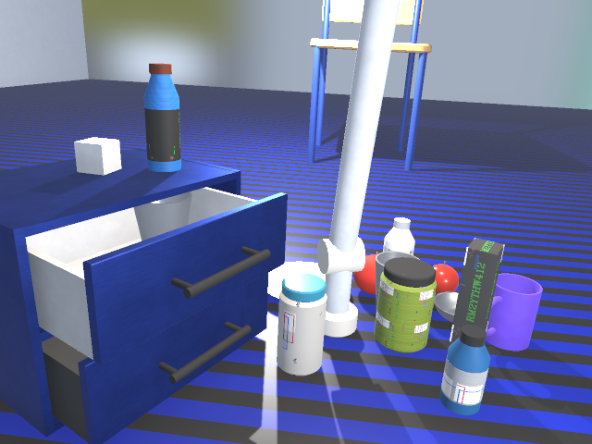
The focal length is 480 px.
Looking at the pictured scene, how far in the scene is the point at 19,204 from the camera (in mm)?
520

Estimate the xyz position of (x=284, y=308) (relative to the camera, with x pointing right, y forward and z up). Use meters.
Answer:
(-0.015, 0.627, -0.113)

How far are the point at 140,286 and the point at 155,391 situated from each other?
167 millimetres

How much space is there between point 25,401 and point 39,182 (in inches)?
10.24

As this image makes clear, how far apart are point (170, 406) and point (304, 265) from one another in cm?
42.8

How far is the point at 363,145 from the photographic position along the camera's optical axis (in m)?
0.63

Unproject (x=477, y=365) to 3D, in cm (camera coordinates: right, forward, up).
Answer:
(21.8, 57.6, -17.3)

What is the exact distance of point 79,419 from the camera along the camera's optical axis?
1.689ft

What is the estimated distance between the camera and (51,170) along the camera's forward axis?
2.161 feet

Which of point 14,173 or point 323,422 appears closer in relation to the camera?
point 323,422

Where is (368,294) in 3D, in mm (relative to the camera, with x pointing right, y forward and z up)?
(134, 888, -134)

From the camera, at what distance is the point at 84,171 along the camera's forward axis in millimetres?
655

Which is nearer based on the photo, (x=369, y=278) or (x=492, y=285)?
(x=492, y=285)

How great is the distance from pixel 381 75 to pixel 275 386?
422mm

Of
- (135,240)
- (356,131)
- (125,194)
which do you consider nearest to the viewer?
(125,194)

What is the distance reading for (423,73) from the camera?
173.2 cm

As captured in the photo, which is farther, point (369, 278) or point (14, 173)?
point (369, 278)

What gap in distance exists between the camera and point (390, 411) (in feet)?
1.97

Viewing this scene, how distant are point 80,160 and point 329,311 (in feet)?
1.39

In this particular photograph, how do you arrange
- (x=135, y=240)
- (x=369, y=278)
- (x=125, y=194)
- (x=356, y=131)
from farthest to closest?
(x=369, y=278), (x=135, y=240), (x=356, y=131), (x=125, y=194)

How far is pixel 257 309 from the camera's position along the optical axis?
0.71m

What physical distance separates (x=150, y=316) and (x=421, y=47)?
1.52m

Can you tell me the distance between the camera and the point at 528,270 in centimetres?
102.5
